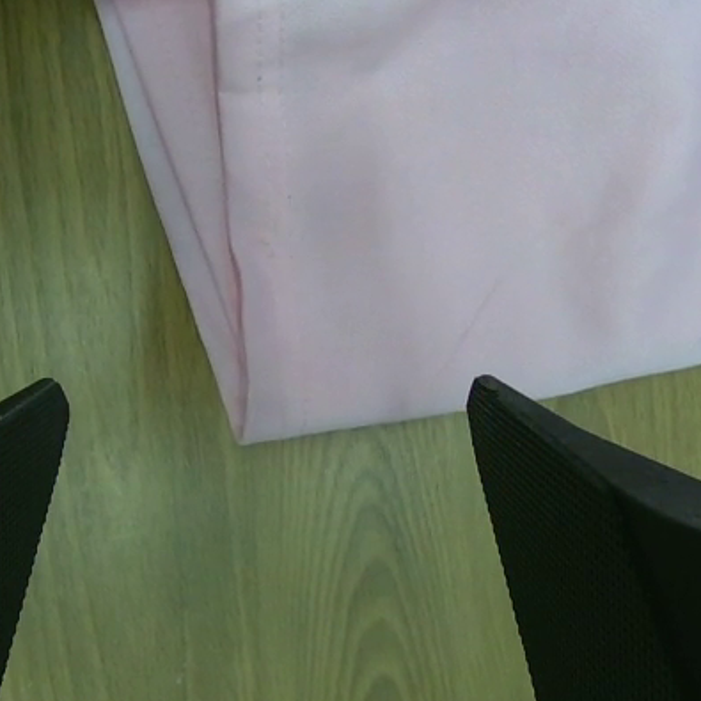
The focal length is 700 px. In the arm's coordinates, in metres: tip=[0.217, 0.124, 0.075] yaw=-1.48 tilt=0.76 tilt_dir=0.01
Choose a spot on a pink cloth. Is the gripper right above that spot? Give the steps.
Pink cloth: pixel (517, 125)
Spot straight below the gripper: (256, 350)
Offset right in the image ≈ 0.078 m
Offset up in the image ≈ 0.063 m
Image right, in the arm's axes = (cos(yaw), sin(yaw)) = (cos(-1.48), sin(-1.48)) = (0.091, -0.996)
Image up, in the arm's axes = (-sin(yaw), cos(yaw)) = (0.996, 0.091)
Move = offset right × image right + offset up × image up = 0.078 × (0.091, -0.996) + 0.063 × (0.996, 0.091) = (0.070, -0.072) m
Target = tip + move = (0.217, 0.124) + (0.070, -0.072) = (0.287, 0.052) m
Length of the move = √(0.070² + (-0.072)²) = 0.100 m
Lined up (within 0.02 m)? 0.100 ≥ 0.02, so no
